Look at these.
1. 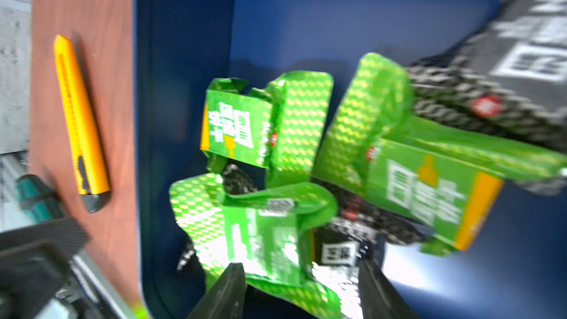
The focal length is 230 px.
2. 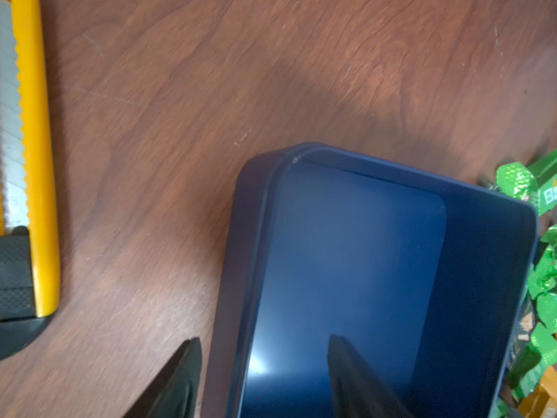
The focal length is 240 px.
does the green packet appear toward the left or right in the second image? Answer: Right.
